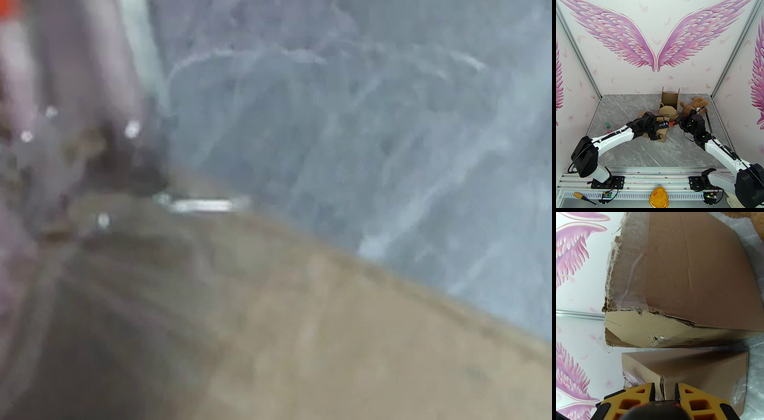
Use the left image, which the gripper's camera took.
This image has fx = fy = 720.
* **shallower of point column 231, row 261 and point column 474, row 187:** point column 231, row 261
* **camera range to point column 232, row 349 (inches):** 2.8
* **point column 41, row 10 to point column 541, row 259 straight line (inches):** 7.5
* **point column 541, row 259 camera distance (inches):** 8.7
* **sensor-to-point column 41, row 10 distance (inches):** 2.9
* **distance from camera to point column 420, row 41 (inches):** 9.9
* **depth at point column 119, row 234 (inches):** 2.9
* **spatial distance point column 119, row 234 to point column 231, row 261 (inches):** 0.5
